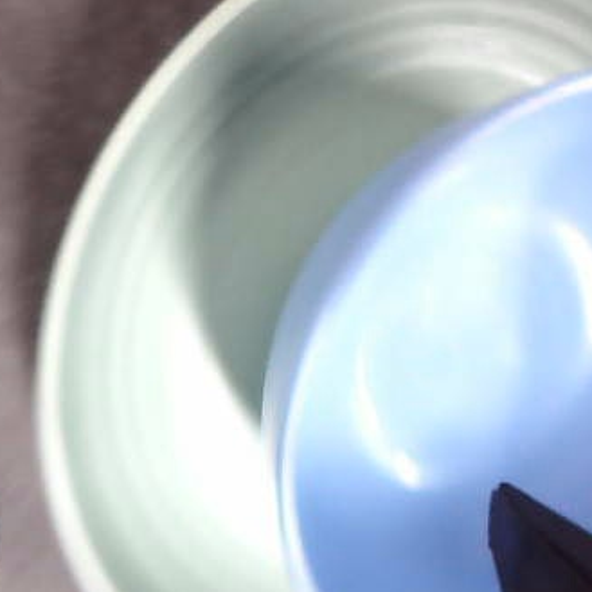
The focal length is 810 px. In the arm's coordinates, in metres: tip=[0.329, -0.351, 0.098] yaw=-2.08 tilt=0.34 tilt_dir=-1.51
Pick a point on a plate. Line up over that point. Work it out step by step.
Plate: pixel (143, 425)
Going straight down, the gripper lands at: (167, 399)
Error right in the picture ~ -0.006 m
Error up in the picture ~ -0.006 m
Picture right, in the arm's axes = (cos(yaw), sin(yaw)) = (cos(-2.08), sin(-2.08)) = (-0.487, -0.873)
Picture up, in the arm's axes = (-sin(yaw), cos(yaw)) = (0.873, -0.487)
Move = error right * picture right + error up * picture up = -0.006 * (-0.487, -0.873) + (-0.006) * (0.873, -0.487) = (-0.002, 0.008) m
Goal = tip + move = (0.329, -0.351) + (-0.002, 0.008) = (0.327, -0.343) m
Length of the move = sqrt((-0.002)**2 + 0.008**2) = 0.008 m
Already lined up (within 0.02 m)? 0.008 < 0.02, so yes
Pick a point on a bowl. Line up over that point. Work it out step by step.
Bowl: pixel (555, 385)
Going straight down, the gripper lands at: (167, 399)
Error right in the picture ~ 0.100 m
Error up in the picture ~ -0.004 m
Picture right, in the arm's axes = (cos(yaw), sin(yaw)) = (cos(-2.08), sin(-2.08)) = (-0.487, -0.873)
Picture up, in the arm's axes = (-sin(yaw), cos(yaw)) = (0.873, -0.487)
Move = error right * picture right + error up * picture up = 0.100 * (-0.487, -0.873) + (-0.004) * (0.873, -0.487) = (-0.052, -0.085) m
Goal = tip + move = (0.329, -0.351) + (-0.052, -0.085) = (0.277, -0.436) m
Length of the move = sqrt((-0.052)**2 + (-0.085)**2) = 0.100 m
Already lined up (within 0.02 m)? 0.100 >= 0.02, so no
